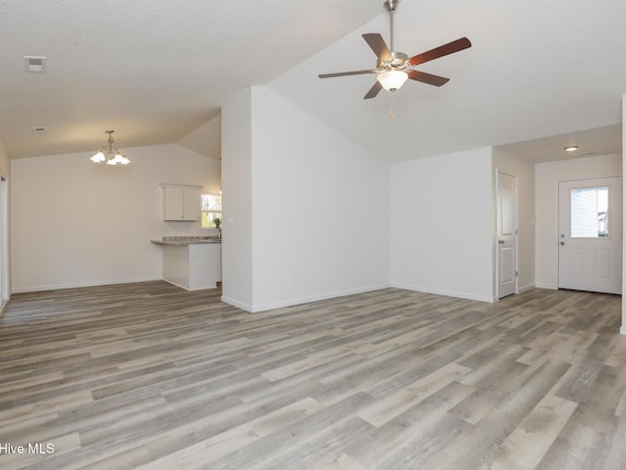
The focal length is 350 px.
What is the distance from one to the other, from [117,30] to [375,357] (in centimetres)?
343

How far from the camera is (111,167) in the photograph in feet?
24.5

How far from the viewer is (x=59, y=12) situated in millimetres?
2340

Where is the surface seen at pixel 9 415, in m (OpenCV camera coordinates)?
(-1.92, 1.14, 2.18)

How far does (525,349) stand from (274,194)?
11.5 ft

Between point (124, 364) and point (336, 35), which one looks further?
point (336, 35)

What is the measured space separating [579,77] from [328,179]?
11.0 feet

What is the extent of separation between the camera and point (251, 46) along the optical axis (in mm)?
3510

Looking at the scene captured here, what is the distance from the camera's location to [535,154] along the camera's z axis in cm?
621

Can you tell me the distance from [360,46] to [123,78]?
97.1 inches

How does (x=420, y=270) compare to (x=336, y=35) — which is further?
(x=420, y=270)

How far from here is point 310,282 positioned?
18.2 ft

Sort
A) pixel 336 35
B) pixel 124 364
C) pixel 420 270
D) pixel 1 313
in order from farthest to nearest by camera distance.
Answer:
pixel 420 270
pixel 1 313
pixel 336 35
pixel 124 364

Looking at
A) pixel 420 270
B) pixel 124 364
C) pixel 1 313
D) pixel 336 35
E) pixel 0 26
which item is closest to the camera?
pixel 0 26

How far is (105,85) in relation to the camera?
3.65 meters

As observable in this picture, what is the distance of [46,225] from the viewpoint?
6.76 meters

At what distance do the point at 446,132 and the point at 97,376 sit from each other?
5.19 meters

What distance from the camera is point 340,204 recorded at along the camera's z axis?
600 centimetres

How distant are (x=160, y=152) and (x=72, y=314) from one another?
4.39m

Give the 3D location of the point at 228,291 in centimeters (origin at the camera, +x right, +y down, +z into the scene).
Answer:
(-132, 87, 543)

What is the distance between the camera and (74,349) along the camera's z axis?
3.39m

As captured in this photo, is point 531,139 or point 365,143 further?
point 365,143

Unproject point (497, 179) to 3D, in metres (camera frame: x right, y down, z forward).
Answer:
(2.97, -0.88, 5.72)
